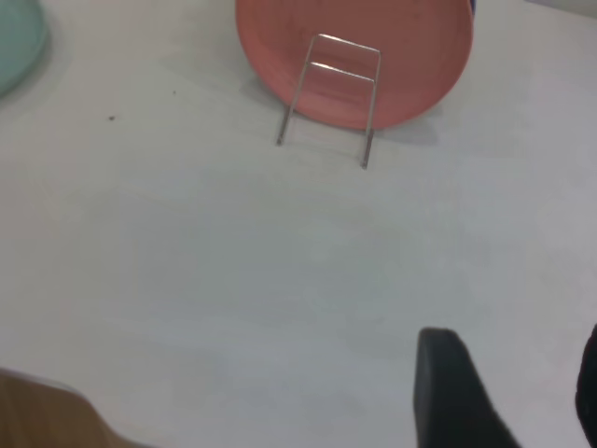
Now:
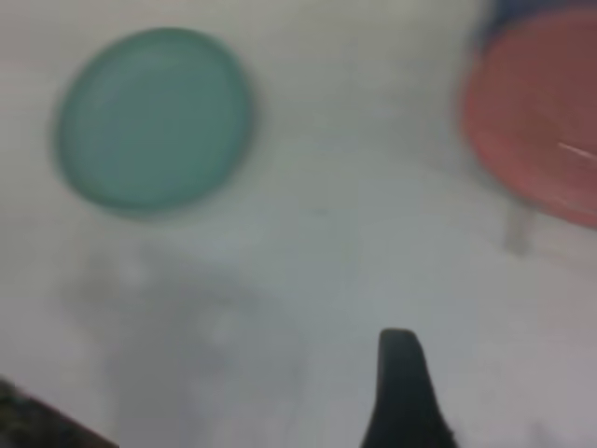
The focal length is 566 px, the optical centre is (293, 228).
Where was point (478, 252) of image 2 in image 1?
[261, 145]
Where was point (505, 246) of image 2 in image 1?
[282, 141]
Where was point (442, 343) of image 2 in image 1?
[236, 211]
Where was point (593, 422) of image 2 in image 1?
[354, 255]
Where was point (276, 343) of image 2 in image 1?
[80, 221]
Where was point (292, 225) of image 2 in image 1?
[95, 127]
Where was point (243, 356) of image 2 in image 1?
[45, 235]
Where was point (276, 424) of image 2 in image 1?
[82, 288]
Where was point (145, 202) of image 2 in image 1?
out of view
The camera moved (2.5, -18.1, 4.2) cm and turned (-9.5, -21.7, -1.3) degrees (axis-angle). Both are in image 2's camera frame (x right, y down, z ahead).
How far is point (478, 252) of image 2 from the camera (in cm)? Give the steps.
In image 1: (261, 145)
Lens distortion: small
Corrected for the turn = (261, 145) rotated by (9.5, 21.7, 1.3) degrees = (489, 39)
Parallax in y = 39 - 252 = -213 px
Pixels from centre = 39 - 228 = -189 px
Depth = (focal length * move down - pixels from centre * move ahead) / parallax = (566 * (-18.1) - (-189) * 4.2) / (-213) = (-10244.6 - (-793.8)) / (-213) = -9450.8 / (-213) = 44.4 cm
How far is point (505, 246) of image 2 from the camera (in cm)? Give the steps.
In image 1: (282, 141)
Lens distortion: small
Corrected for the turn = (282, 141) rotated by (9.5, 21.7, 1.3) degrees = (514, 33)
Parallax in y = 33 - 246 = -213 px
Pixels from centre = 33 - 228 = -195 px
Depth = (focal length * move down - pixels from centre * move ahead) / parallax = (566 * (-18.1) - (-195) * 4.2) / (-213) = (-10244.6 - (-819)) / (-213) = -9425.6 / (-213) = 44.3 cm
